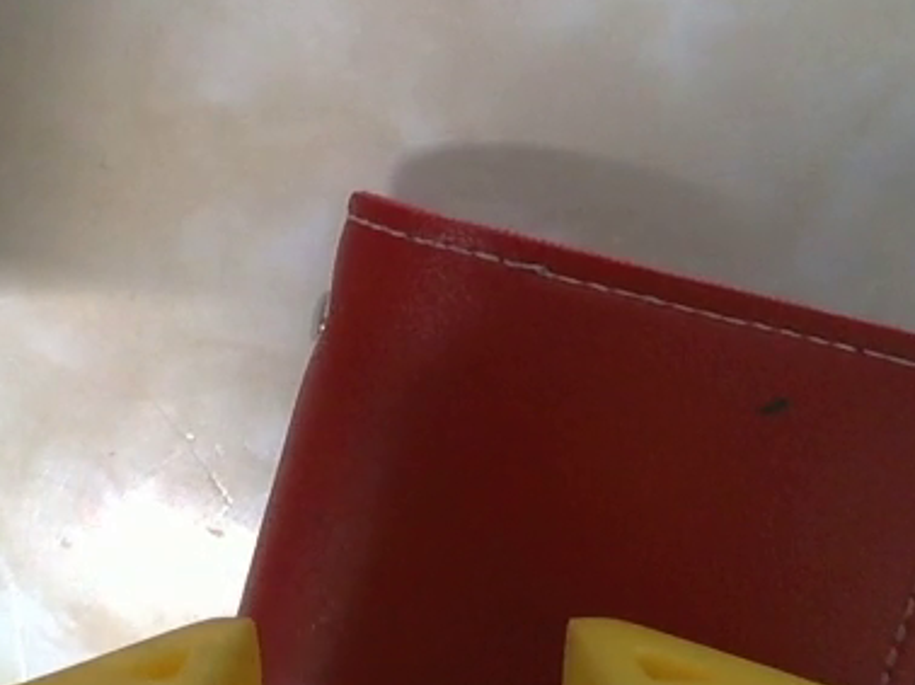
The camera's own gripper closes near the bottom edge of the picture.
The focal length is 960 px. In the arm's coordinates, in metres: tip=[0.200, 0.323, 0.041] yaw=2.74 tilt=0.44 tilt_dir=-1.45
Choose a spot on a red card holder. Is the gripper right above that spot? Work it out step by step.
Red card holder: pixel (543, 434)
Spot straight below the gripper: (433, 626)
Error right in the picture ≈ 0.012 m
Error up in the picture ≈ 0.021 m
Picture right, in the arm's axes = (cos(yaw), sin(yaw)) = (cos(2.74), sin(2.74)) = (-0.920, 0.391)
Picture up, in the arm's axes = (-sin(yaw), cos(yaw)) = (-0.391, -0.920)
Move = error right × picture right + error up × picture up = 0.012 × (-0.920, 0.391) + 0.021 × (-0.391, -0.920) = (-0.019, -0.015) m
New position = tip + move = (0.200, 0.323) + (-0.019, -0.015) = (0.181, 0.308) m
Distance to move = √((-0.019)² + (-0.015)²) = 0.024 m
Lined up (within 0.02 m)? 0.024 ≥ 0.02, so no
